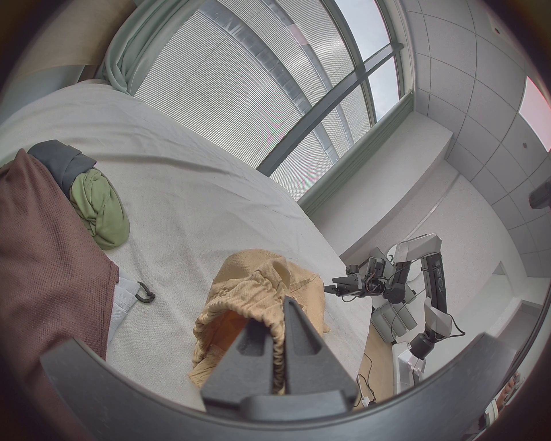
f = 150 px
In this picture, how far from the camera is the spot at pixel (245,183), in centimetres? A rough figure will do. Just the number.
79
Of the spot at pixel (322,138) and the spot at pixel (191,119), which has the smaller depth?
spot at pixel (191,119)
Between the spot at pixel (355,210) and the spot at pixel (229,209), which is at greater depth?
spot at pixel (355,210)
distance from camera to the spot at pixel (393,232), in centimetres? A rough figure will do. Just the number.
212
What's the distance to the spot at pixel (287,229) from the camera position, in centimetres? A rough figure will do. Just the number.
73
